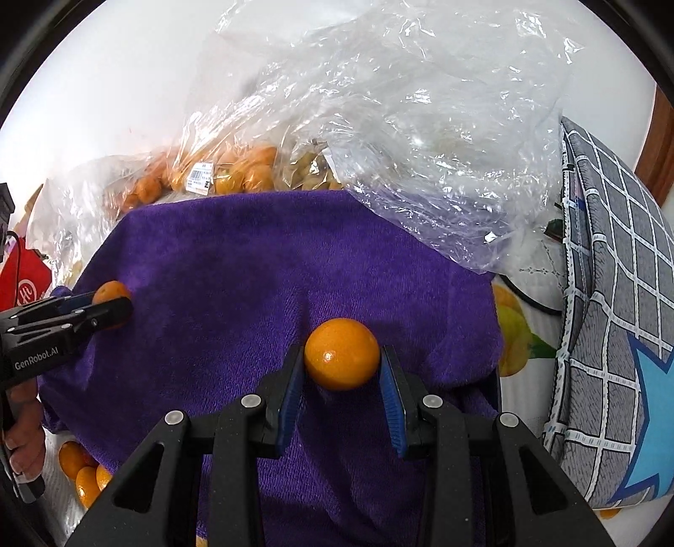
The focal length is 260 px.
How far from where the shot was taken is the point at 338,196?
168 mm

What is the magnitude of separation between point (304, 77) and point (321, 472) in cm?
32.3

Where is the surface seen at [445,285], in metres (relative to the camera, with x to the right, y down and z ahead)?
(0.059, -0.001, 0.140)

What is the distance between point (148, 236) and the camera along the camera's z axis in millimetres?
205

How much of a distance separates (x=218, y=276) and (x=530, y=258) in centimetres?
24.2

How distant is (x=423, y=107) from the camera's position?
0.150 m

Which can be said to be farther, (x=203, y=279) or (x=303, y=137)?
(x=303, y=137)

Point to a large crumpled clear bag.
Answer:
[421,126]

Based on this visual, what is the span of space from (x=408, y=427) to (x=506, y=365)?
96 millimetres

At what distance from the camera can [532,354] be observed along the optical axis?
12.6 centimetres

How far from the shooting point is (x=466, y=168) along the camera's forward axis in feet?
0.486

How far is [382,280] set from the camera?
157mm

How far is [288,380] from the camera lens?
8.8 cm

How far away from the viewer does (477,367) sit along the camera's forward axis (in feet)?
0.316

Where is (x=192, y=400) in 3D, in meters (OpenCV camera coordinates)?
(-0.086, 0.066, 0.121)

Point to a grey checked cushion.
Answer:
[611, 295]

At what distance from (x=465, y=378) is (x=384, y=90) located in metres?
0.207

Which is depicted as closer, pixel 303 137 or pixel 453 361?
pixel 453 361

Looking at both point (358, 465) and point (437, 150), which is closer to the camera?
point (358, 465)
